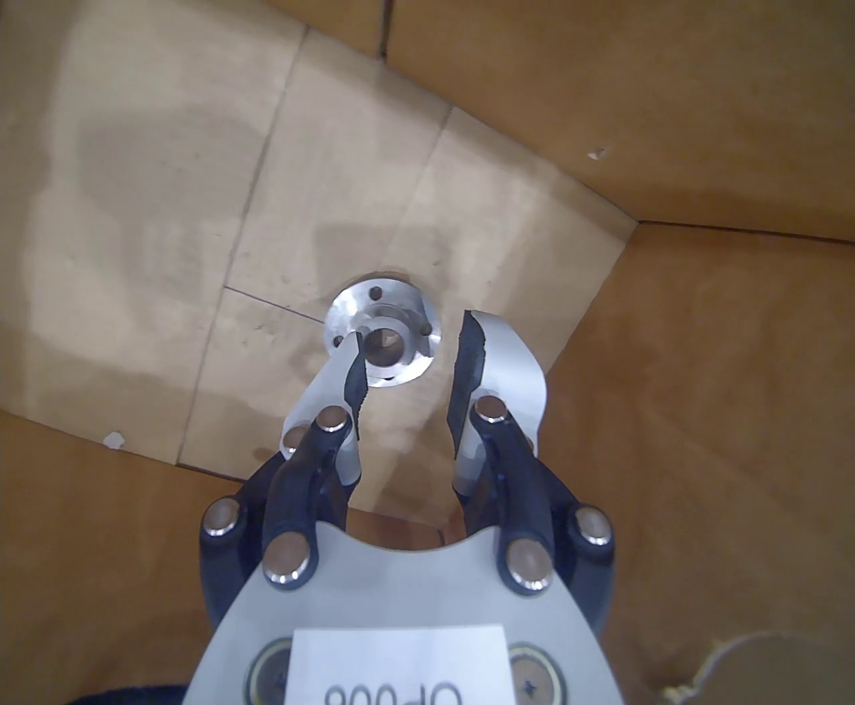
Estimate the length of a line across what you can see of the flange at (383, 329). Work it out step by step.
Real size: about 5.6 cm
Endpoints: (340, 293), (428, 366)
Size in pixels = sqrt((428 - 340)^2 + (366 - 293)^2) = 114 px
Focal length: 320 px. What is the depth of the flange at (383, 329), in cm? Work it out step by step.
Depth = focal length * real size / size in pixels = 320 * 5.6 / 114 = 15.7 cm
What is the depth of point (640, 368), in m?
0.131
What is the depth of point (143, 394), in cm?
15.8
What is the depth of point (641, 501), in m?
0.113
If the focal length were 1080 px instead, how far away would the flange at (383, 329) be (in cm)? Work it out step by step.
Depth = focal length * real size / size in pixels = 1080 * 5.6 / 114 = 53.1 cm
